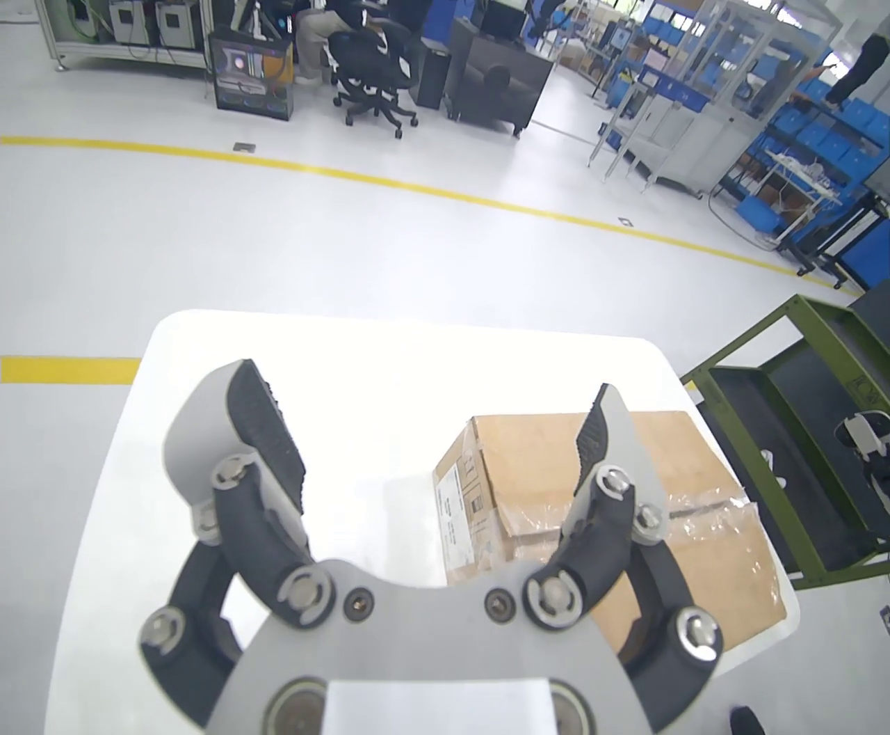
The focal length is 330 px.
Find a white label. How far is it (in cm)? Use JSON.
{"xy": [449, 498], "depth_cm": 39.5}
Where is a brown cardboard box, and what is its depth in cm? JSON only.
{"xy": [508, 478], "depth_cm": 30.2}
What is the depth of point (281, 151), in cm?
196.1
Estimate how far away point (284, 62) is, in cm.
198.6
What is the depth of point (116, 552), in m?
0.320
